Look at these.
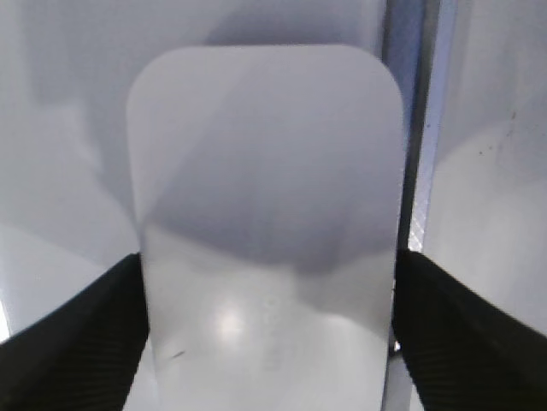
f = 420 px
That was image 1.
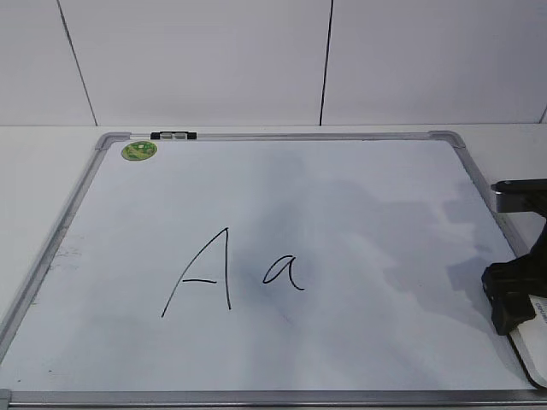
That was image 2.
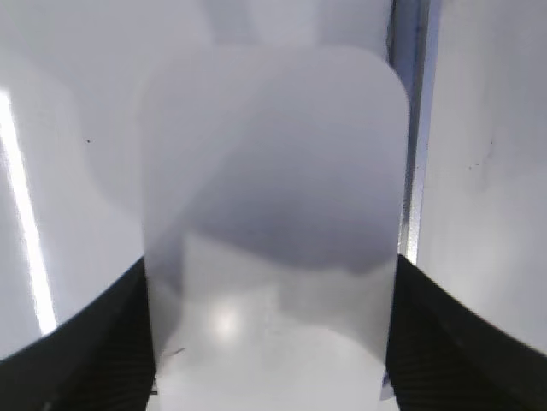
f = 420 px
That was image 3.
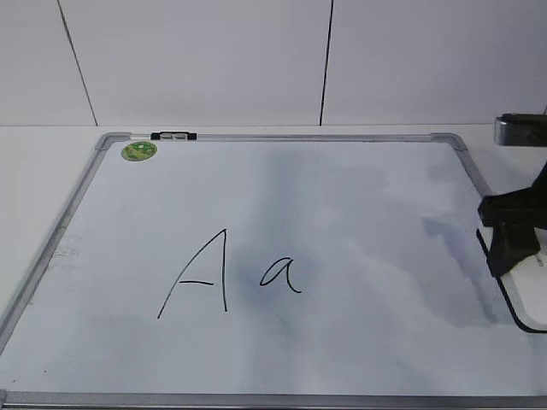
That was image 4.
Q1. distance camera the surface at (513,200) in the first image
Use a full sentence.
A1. The range from the camera to the surface at (513,200) in the first image is 6 inches.

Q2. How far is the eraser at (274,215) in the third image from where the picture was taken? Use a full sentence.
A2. The eraser at (274,215) in the third image has a depth from the camera of 4 inches.

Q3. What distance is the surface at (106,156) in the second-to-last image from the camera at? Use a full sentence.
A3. In camera coordinates, the surface at (106,156) in the second-to-last image has a depth of 8 inches.

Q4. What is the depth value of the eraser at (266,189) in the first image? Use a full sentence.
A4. The camera is separated from the eraser at (266,189) in the first image by 4 inches.

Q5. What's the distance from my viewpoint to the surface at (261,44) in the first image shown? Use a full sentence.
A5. The camera is separated from the surface at (261,44) in the first image shown by 5 inches.

